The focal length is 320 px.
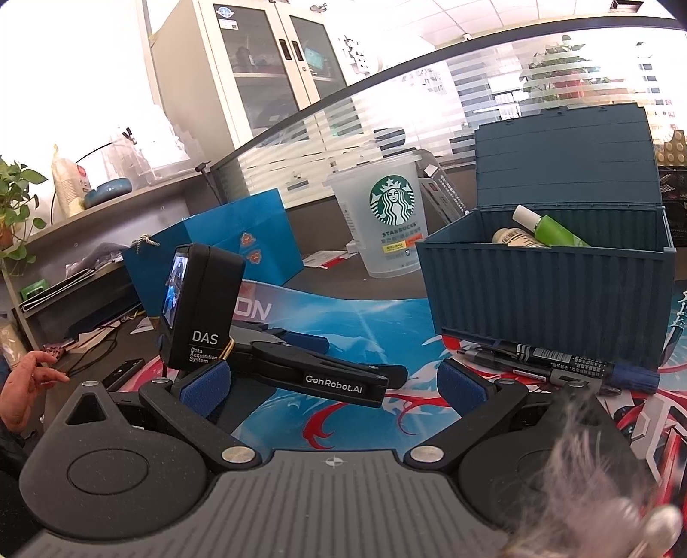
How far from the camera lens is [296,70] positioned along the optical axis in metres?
1.091

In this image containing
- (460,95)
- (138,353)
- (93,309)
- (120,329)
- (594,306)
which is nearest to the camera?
(594,306)

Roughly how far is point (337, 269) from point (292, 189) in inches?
12.36

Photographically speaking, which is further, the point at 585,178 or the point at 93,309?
the point at 93,309

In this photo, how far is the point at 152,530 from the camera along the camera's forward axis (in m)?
0.032

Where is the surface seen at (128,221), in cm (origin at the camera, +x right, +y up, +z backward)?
(-75.2, 23.8, -100.6)

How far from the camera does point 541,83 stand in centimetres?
35.5

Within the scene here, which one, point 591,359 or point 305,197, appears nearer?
point 591,359

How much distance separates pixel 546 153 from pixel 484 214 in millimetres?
100

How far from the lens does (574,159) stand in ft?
0.717

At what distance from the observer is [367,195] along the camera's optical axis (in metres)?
0.444

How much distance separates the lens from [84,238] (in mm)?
872

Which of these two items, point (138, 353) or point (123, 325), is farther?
point (123, 325)

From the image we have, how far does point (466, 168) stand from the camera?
505 mm

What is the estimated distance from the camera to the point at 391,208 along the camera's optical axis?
446mm

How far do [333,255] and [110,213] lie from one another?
740 mm

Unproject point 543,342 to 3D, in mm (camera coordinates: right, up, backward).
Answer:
(161, -43, -201)

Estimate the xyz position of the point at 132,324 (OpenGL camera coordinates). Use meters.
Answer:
(-0.548, -0.109, -0.760)

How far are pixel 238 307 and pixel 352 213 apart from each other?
9.09 inches

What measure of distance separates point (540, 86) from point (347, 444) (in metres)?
0.562

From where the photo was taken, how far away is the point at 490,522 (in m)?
0.035

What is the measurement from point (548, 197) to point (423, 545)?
314 millimetres

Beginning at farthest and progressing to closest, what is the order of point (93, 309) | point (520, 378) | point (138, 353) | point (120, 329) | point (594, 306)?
point (93, 309)
point (120, 329)
point (138, 353)
point (520, 378)
point (594, 306)
